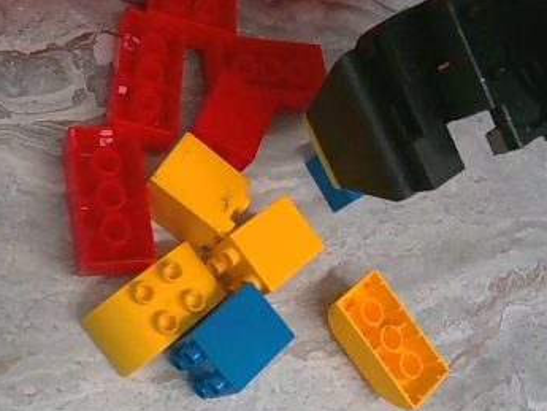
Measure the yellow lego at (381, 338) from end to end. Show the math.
Physical span ≈ 6.3 cm
Edges: (348, 293), (426, 399)
Apparent span = √((426 - 348)² + (399 - 293)²) = 132 px
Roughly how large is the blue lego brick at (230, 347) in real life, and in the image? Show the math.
Physical span ≈ 5.0 cm
Edges: (190, 383), (274, 309)
Apparent span = √((274 - 190)² + (383 - 309)²) = 112 px
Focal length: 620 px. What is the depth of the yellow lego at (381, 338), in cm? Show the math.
Depth = focal length · physical span / apparent span = 620 · 6.3 / 132 = 29.6 cm
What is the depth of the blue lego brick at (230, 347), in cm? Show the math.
Depth = focal length · physical span / apparent span = 620 · 5.0 / 112 = 27.7 cm
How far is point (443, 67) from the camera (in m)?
0.226
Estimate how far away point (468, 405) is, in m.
0.336
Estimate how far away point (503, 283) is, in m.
0.371
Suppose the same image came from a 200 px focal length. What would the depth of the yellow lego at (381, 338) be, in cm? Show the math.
Depth = focal length · physical span / apparent span = 200 · 6.3 / 132 = 9.5 cm
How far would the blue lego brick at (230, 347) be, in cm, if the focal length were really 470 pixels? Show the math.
Depth = focal length · physical span / apparent span = 470 · 5.0 / 112 = 21.0 cm
